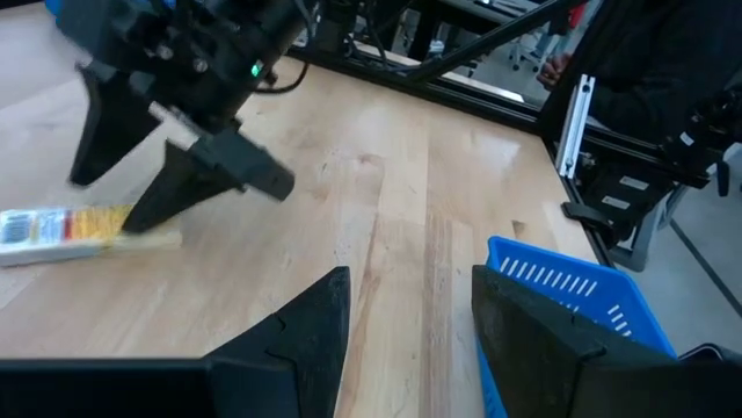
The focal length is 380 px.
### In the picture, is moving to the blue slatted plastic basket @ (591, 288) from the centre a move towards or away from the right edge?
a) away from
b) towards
b

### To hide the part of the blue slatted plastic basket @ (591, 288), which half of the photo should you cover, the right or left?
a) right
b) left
a

